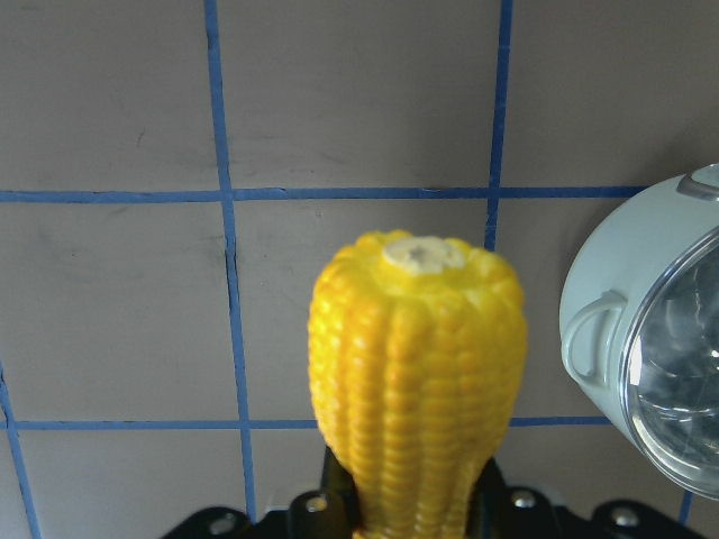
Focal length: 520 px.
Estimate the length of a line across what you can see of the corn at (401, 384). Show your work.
True size ≈ 4.9 cm
Opposite edges: (310, 384), (519, 384)
Size in pixels = 519 − 310 = 209 px
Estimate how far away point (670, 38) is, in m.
0.432
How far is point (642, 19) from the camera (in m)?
0.428
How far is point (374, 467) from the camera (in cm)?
12.2
